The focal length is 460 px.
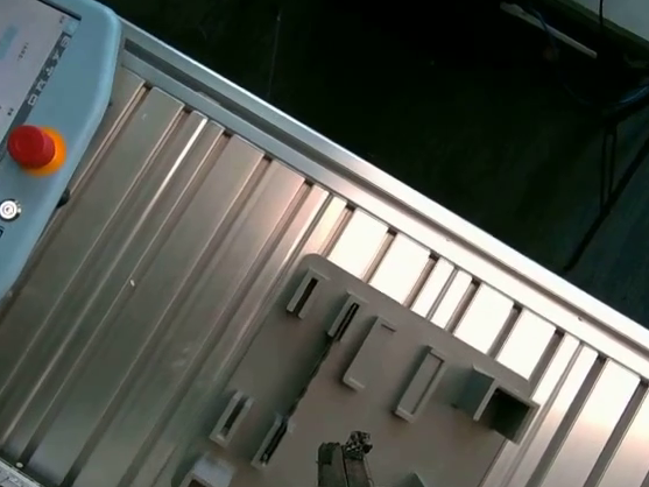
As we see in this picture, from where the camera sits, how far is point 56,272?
0.36m

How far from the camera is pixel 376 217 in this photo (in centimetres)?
38.4

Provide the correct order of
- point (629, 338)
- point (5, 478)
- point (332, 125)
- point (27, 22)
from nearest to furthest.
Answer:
1. point (5, 478)
2. point (27, 22)
3. point (629, 338)
4. point (332, 125)

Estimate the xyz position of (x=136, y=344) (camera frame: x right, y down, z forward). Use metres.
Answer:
(-0.150, 0.081, 0.360)

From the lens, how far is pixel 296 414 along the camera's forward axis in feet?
1.17

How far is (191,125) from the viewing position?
0.38 meters

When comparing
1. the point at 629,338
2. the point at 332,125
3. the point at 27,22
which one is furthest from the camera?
the point at 332,125

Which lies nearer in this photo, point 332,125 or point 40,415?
point 40,415

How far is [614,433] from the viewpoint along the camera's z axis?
1.232 feet

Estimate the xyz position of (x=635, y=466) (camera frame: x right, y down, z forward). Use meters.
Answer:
(0.251, 0.180, 0.372)

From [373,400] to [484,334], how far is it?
0.10 m

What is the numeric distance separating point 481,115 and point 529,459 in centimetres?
104.7

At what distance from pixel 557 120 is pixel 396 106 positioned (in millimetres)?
435

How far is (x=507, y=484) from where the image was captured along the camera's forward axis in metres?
0.36

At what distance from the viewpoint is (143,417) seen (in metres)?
0.35

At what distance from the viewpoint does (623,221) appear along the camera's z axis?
1252 mm

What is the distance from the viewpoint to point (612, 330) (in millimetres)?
383

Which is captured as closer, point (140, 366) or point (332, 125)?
point (140, 366)

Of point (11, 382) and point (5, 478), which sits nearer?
point (5, 478)

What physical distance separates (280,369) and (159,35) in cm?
114.1

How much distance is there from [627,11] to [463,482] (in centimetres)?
126.9

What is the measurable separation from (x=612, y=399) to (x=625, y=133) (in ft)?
3.54

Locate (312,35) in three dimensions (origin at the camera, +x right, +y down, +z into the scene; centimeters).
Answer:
(-3.2, -55.0, 123.9)
